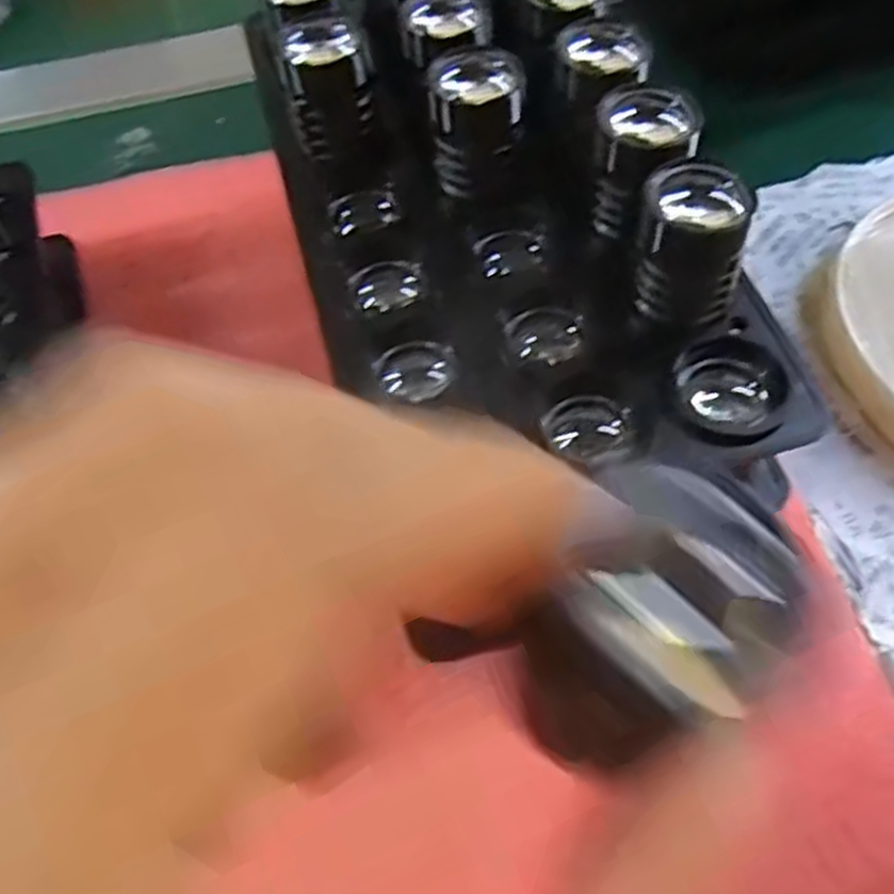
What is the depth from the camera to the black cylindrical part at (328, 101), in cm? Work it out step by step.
Opposite edges: (316, 17), (353, 168)
Physical size across the view ≈ 4.0 cm
Size in the image = √((353 - 316)² + (168 - 17)²) = 155 px
Focal length ≈ 850 px
Distance = focal length · physical size / size in the image = 850 · 4.0 / 155 = 21.9 cm
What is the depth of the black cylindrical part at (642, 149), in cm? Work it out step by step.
Opposite edges: (618, 90), (618, 240)
Physical size across the view ≈ 3.5 cm
Size in the image = 240 - 90 = 150 px
Distance = focal length · physical size / size in the image = 850 · 3.5 / 150 = 19.8 cm
